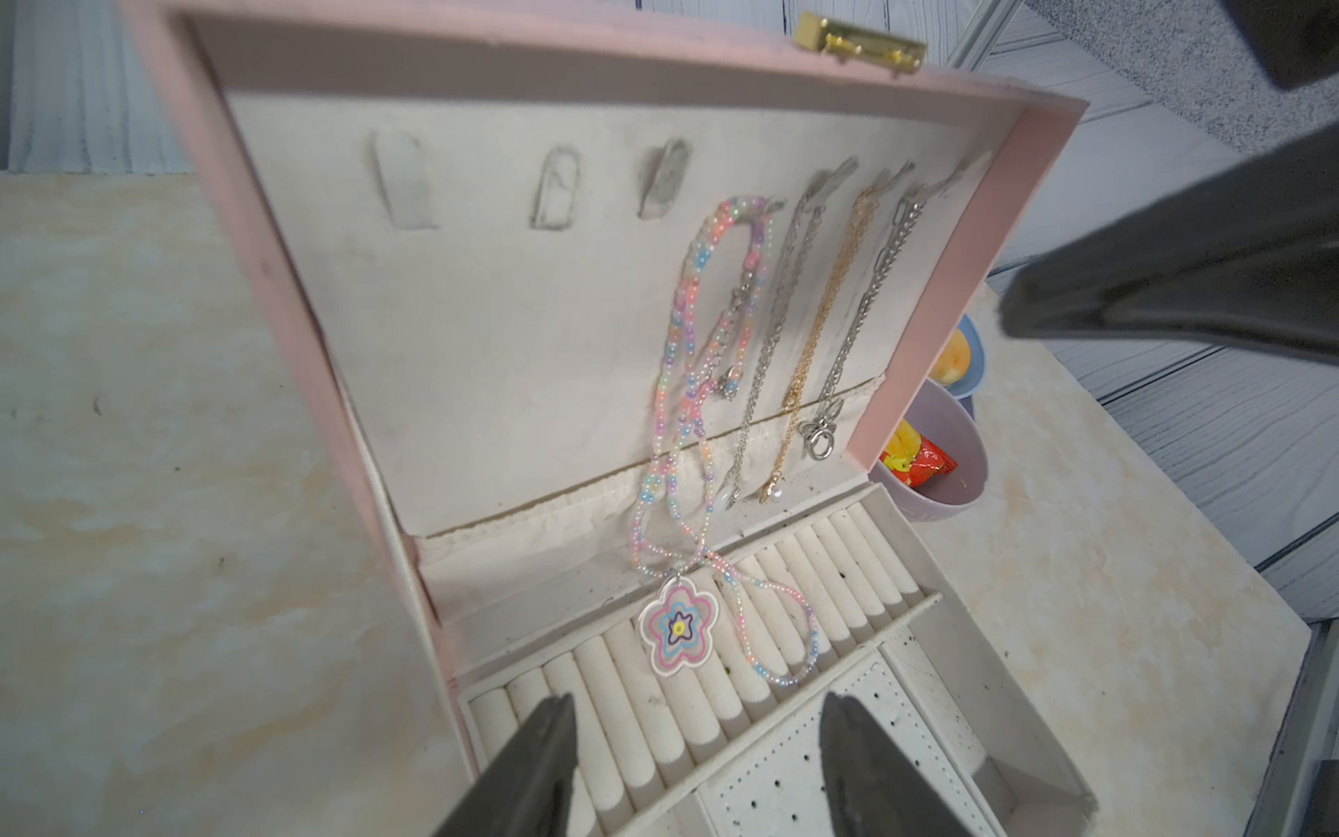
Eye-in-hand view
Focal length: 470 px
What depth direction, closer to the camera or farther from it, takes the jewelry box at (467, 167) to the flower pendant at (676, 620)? farther
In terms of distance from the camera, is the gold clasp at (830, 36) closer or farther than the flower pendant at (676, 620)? closer
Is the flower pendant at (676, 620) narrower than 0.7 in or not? nope
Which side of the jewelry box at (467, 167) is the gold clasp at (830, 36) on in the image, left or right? right
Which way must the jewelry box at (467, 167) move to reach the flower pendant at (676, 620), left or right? right
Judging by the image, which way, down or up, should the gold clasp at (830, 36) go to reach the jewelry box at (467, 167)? down
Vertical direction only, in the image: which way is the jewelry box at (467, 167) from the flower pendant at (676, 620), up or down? up
